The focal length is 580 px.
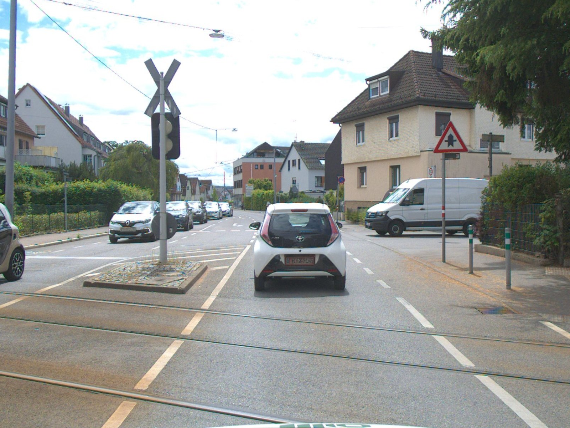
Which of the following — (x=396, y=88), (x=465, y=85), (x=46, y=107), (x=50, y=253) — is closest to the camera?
(x=465, y=85)

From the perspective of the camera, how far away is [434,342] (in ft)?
21.7

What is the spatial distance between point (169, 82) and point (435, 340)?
28.5ft

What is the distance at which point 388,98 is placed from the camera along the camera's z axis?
36211 mm

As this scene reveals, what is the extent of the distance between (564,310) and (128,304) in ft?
20.9

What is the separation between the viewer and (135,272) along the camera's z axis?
37.5 feet

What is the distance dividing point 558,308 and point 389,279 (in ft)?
12.4

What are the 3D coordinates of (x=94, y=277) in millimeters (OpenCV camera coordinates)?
(-3885, 1240, 11836)

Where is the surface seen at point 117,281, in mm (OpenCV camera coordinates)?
(-3034, 1161, 10513)

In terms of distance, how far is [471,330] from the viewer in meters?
7.07

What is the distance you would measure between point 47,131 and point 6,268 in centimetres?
5709

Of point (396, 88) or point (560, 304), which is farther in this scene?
point (396, 88)

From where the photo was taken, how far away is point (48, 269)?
1340 cm

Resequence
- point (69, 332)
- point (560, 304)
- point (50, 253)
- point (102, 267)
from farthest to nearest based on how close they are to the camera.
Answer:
point (50, 253), point (102, 267), point (560, 304), point (69, 332)

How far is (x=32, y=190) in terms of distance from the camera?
122 ft

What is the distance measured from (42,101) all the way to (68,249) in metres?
48.6

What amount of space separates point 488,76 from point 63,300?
1111 cm

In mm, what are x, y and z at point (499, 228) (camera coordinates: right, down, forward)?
(5628, 363, 15005)

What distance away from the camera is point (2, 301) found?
9.02 m

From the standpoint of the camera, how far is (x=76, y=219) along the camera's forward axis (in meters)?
32.0

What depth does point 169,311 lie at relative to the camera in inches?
327

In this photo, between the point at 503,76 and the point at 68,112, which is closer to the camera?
the point at 503,76
